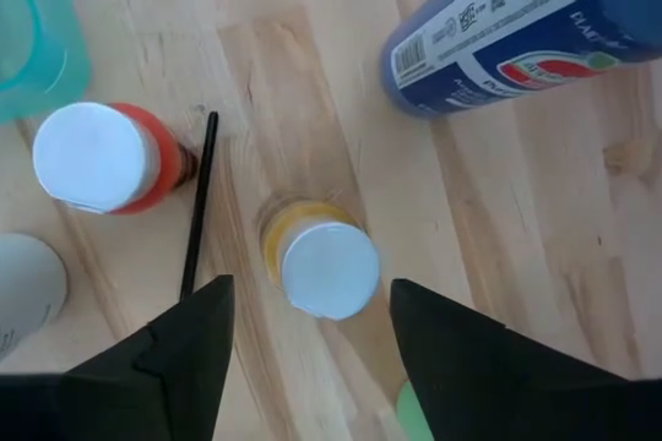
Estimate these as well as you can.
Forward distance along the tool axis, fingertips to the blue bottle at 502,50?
2.8 centimetres.
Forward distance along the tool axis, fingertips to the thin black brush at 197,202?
9.1 centimetres.
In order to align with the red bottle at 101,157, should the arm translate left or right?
Left.
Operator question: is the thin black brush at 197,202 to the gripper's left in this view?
Yes.
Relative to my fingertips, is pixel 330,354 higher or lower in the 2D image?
Lower.
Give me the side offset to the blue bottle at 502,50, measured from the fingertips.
5.5 centimetres to the right.
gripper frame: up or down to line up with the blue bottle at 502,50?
Up.
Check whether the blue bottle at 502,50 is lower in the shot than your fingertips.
No.
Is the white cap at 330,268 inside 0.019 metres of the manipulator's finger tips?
Yes.
